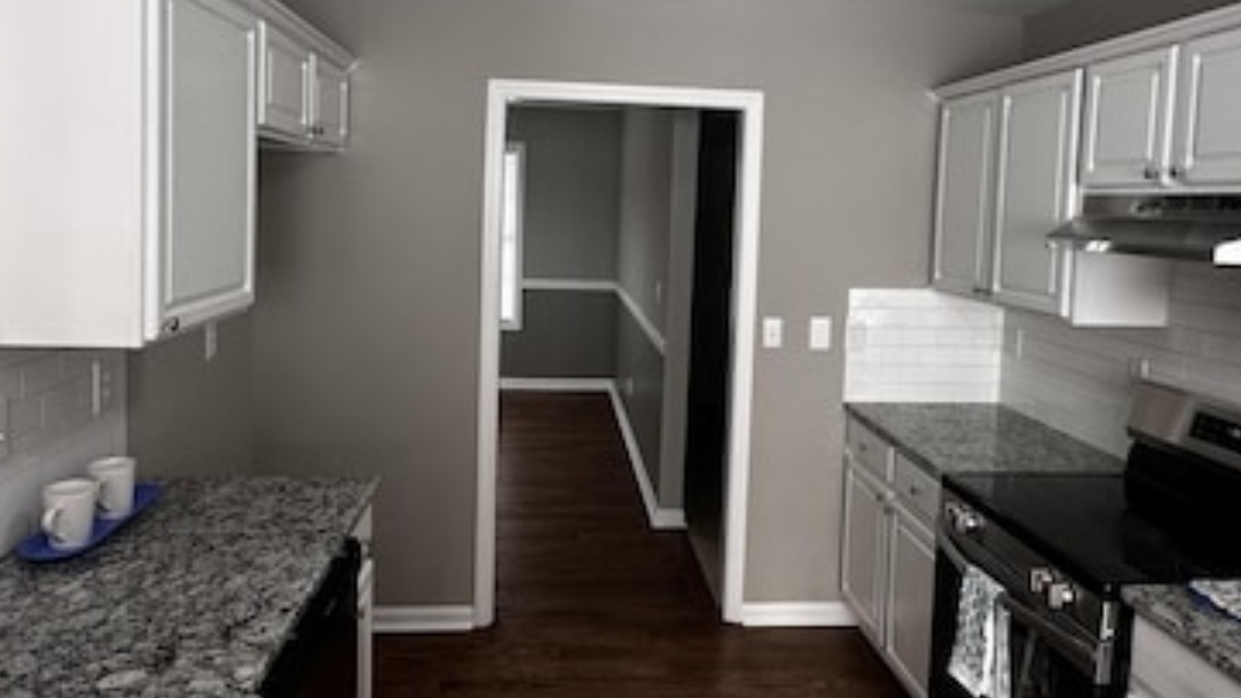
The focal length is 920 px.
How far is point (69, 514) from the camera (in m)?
1.921
